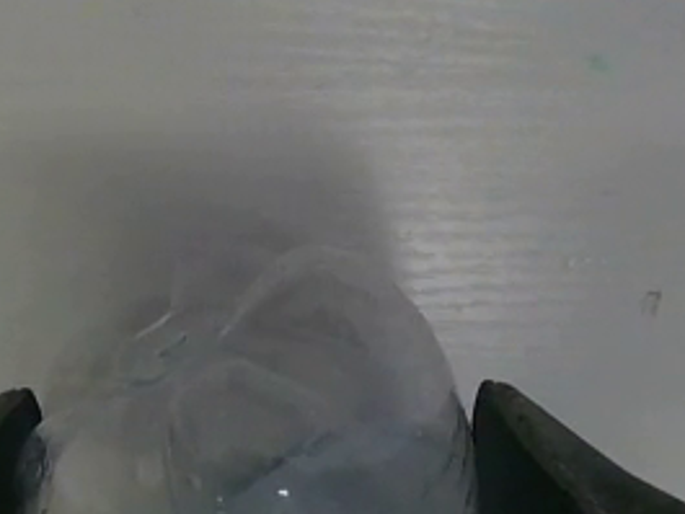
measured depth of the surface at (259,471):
12.8 centimetres
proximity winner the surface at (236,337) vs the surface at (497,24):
the surface at (236,337)
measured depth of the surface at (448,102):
16.7 centimetres
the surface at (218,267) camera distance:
16.8 centimetres
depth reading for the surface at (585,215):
17.8 centimetres
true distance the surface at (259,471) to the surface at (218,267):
4.8 centimetres
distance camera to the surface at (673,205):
18.1 centimetres
